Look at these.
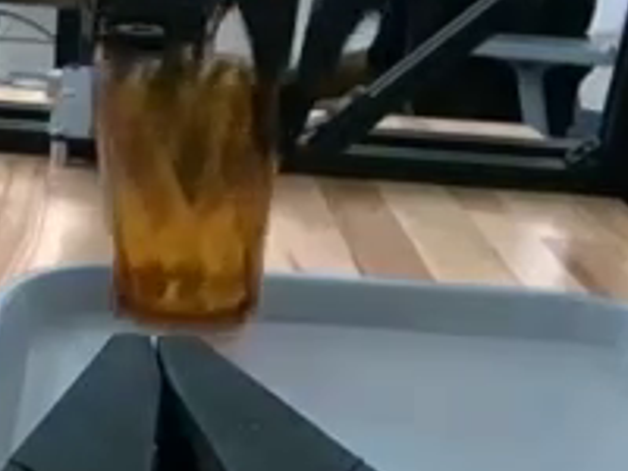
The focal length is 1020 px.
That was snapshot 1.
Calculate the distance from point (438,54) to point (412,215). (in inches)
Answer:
4.8
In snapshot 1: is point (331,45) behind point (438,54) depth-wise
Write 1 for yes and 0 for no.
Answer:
0
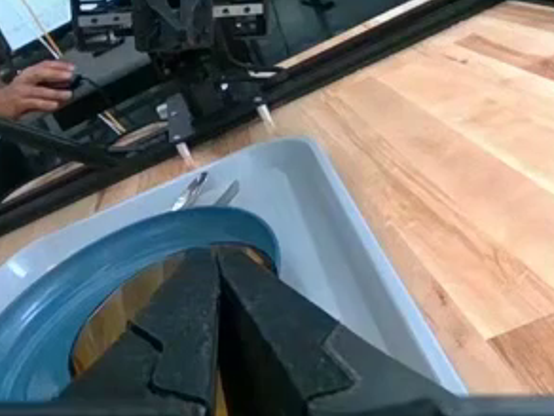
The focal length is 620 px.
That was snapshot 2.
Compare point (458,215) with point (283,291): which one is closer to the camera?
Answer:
point (283,291)
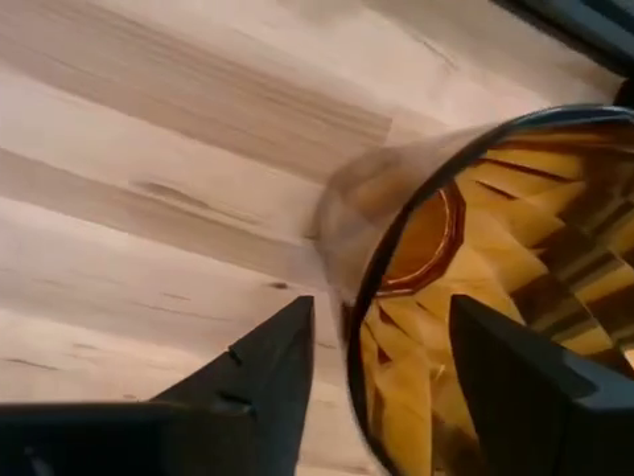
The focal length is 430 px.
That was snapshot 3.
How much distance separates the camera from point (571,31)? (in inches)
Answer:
7.2
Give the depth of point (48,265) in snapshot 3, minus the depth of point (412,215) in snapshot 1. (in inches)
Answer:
-21.9
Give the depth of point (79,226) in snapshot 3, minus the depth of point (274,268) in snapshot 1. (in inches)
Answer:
-17.4
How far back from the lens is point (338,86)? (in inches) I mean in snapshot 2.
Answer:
29.2
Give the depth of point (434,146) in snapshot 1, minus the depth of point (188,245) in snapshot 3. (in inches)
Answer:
25.9
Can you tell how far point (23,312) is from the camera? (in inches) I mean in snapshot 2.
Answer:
19.0
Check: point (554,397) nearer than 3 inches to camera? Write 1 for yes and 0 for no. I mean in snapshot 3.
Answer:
1
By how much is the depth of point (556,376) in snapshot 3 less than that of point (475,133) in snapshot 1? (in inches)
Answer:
32.5
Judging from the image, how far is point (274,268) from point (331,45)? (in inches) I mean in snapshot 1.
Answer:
8.1
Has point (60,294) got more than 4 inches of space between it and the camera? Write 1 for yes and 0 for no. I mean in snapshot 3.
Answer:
1
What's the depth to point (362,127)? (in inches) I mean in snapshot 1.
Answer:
30.7
